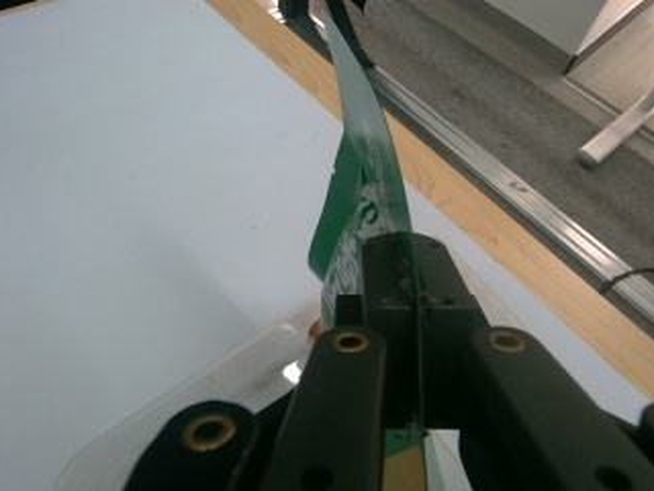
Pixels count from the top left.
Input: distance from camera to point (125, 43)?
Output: 450 mm
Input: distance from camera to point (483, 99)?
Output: 1389 mm
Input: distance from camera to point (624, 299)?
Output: 1068 mm
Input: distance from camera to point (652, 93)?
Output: 1313 mm
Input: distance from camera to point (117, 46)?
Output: 447 mm
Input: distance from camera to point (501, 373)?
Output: 62 mm
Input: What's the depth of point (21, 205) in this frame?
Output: 355 mm
